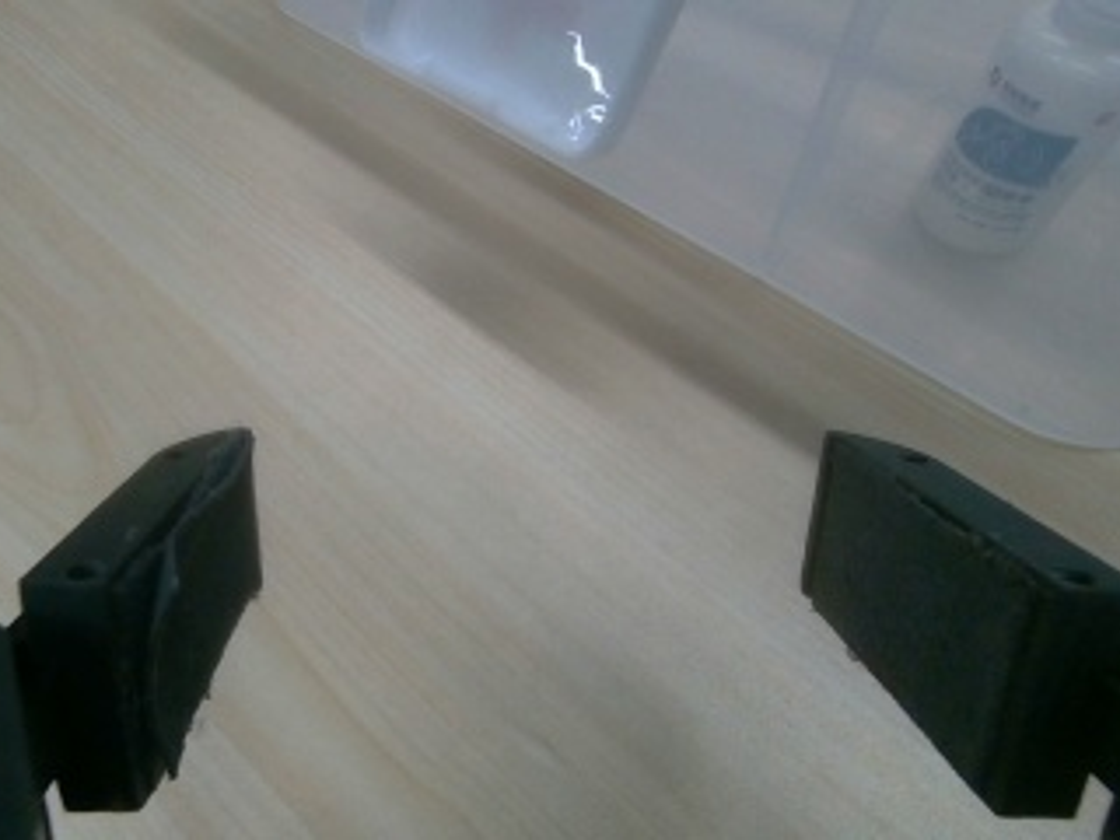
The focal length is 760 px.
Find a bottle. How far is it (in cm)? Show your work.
Location: (1041, 120)
Opposite edges: (988, 75), (1091, 165)
Apparent span = √((1091 − 988)² + (165 − 75)²) = 137 px
True span ≈ 2.9 cm
Distance from the camera = focal length × true span / apparent span = 760 × 2.9 / 137 = 16.1 cm
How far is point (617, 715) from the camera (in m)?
0.15
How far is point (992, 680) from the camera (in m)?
0.07
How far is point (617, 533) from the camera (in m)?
0.17
